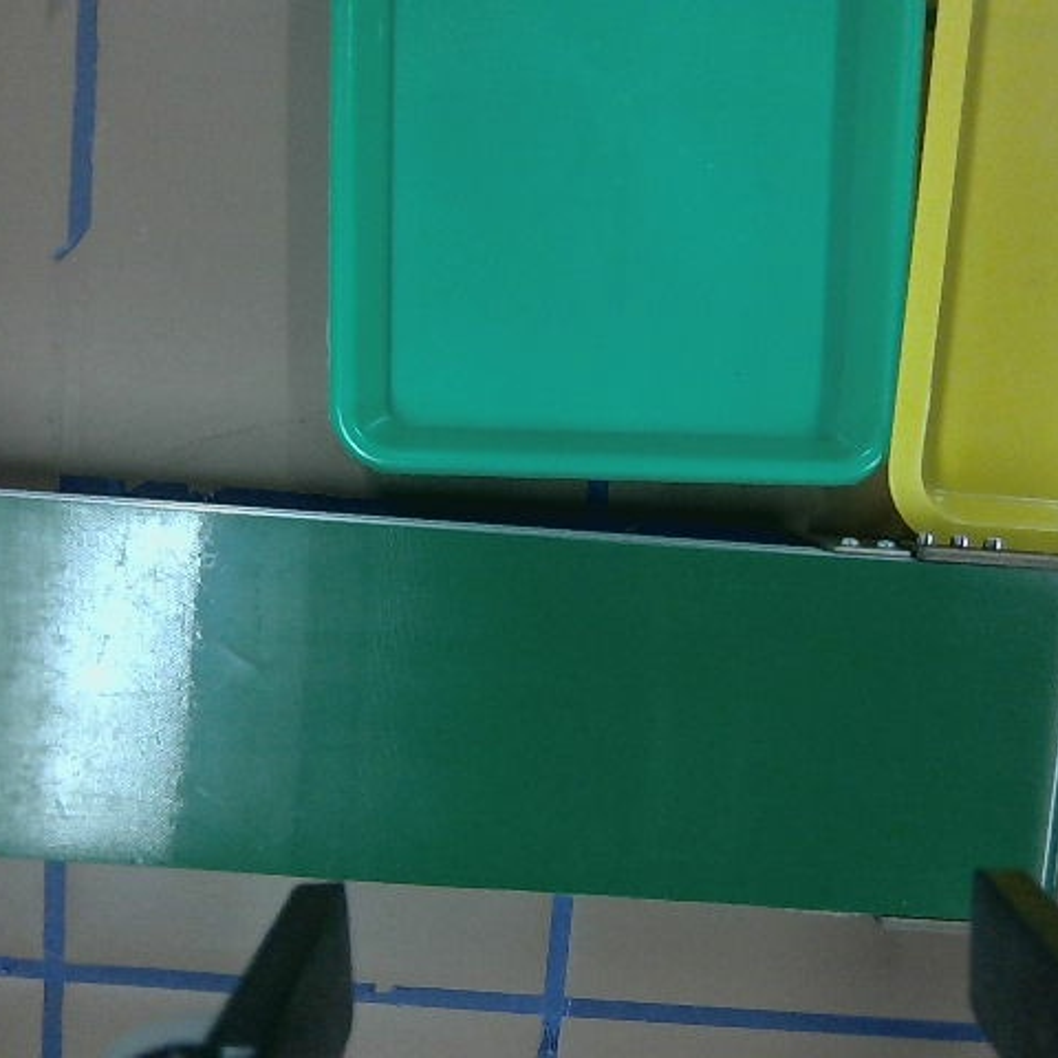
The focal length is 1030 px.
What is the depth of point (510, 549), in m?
0.411
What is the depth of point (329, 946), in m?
0.135
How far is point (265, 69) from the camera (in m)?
0.458
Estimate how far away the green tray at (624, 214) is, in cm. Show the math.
Actual size ≈ 24.8 cm
Edges: (333, 235), (906, 242)
Apparent size = sqrt((906 - 333)^2 + (242 - 235)^2) = 573 px
Distance = focal length * actual size / apparent size = 1030 * 24.8 / 573 = 44.6 cm
